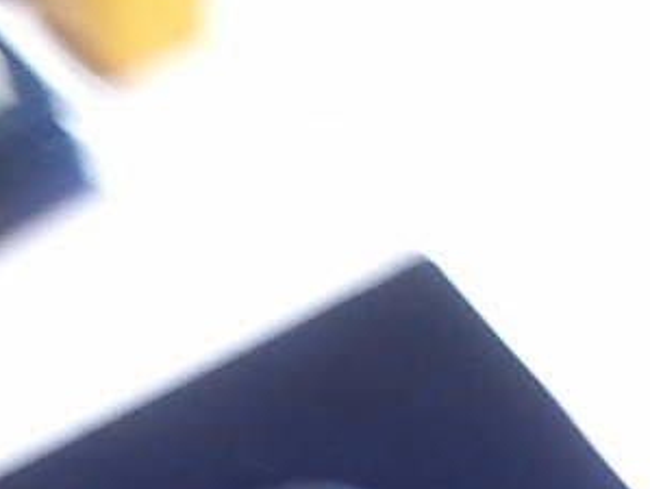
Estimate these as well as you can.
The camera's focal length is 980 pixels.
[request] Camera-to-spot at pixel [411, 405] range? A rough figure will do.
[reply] From the lens, the spot at pixel [411, 405] is about 14 inches away.
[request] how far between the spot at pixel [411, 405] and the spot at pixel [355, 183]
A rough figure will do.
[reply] distance from the spot at pixel [411, 405] to the spot at pixel [355, 183] is roughly 4 inches
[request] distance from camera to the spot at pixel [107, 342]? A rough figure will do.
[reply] As far as I can tell, the spot at pixel [107, 342] is 14 inches from the camera.
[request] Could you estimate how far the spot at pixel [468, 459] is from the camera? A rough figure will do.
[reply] The z-distance from the camera to the spot at pixel [468, 459] is 14 inches.
